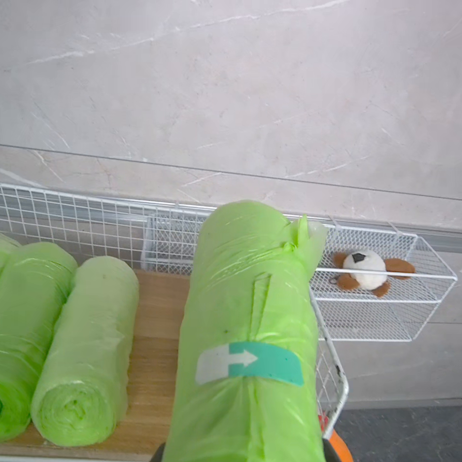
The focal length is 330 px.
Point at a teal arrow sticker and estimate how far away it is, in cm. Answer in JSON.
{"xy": [249, 365], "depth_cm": 8.3}
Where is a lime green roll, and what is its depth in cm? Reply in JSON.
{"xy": [247, 312], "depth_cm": 9.5}
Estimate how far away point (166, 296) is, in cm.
32.1
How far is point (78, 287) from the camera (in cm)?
23.7
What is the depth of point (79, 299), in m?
0.223
